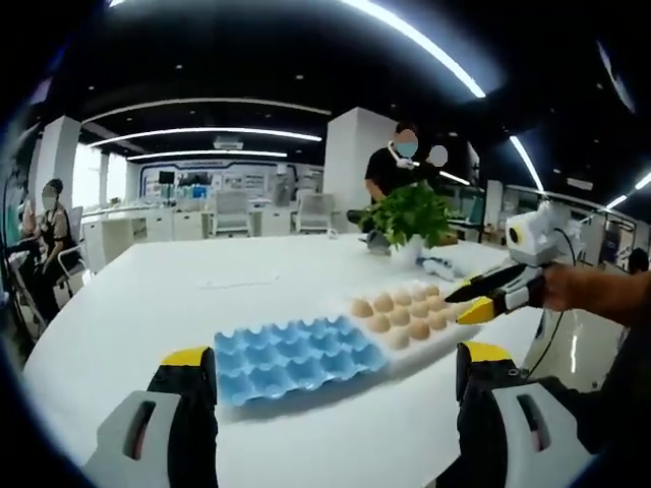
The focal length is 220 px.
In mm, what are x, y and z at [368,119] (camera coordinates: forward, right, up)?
(3202, 622, 2203)

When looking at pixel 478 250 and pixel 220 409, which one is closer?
pixel 220 409

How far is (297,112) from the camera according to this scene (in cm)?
374.5

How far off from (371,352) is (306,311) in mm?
200

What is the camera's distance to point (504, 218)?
512.2cm

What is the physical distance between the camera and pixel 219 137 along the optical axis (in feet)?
16.490

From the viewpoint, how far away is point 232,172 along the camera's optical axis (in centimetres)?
571.6

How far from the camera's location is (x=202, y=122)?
3.519m

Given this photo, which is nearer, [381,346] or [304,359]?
[304,359]

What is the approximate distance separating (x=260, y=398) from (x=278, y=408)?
28 millimetres

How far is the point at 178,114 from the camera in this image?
289.4 cm

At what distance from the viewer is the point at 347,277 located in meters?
0.678

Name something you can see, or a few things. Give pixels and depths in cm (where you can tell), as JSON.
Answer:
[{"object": "dozen tan eggs", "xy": [402, 310], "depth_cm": 38.6}, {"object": "blue egg tray", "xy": [295, 358], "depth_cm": 27.8}, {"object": "white tray", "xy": [427, 340], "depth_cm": 32.3}, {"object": "person", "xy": [397, 163]}, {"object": "potted plant", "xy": [408, 218], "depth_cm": 74.2}]

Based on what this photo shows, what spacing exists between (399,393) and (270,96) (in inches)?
162.83

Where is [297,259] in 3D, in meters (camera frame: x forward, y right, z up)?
(0.808, -0.132, -0.045)

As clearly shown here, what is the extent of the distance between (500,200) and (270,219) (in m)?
6.676

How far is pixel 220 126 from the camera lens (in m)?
3.912
